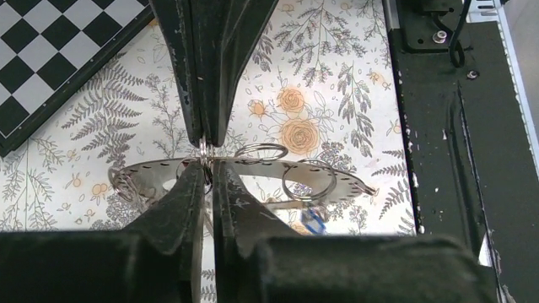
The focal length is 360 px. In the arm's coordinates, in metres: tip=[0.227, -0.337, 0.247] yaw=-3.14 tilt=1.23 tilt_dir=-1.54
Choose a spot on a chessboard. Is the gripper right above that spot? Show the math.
Chessboard: at (12, 7)
Where the gripper would land: (233, 222)
Error right in the picture ≈ -0.269 m
Error up in the picture ≈ 0.254 m
Picture right, in the arm's axes = (cos(yaw), sin(yaw)) = (cos(-3.14), sin(-3.14)) = (-1.000, -0.002)
Picture up, in the arm's axes = (-sin(yaw), cos(yaw)) = (0.002, -1.000)
Move = error right · picture right + error up · picture up = -0.269 · (-1.000, -0.002) + 0.254 · (0.002, -1.000) = (0.270, -0.253) m
Target = tip + move = (0.227, -0.337) + (0.270, -0.253) = (0.497, -0.590) m
Length of the move = √(0.270² + (-0.253)²) = 0.370 m
Lined up (within 0.02 m)? 0.370 ≥ 0.02, so no
